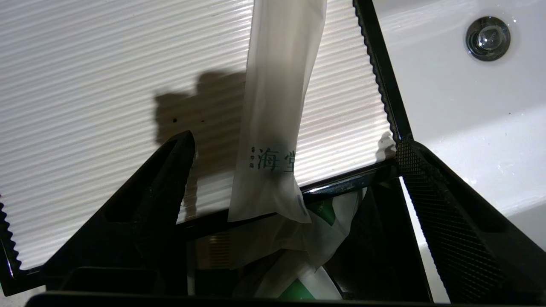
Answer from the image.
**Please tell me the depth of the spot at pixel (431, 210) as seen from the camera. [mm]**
96 mm

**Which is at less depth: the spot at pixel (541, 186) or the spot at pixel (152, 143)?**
the spot at pixel (152, 143)

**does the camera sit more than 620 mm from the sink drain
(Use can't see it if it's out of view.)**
no

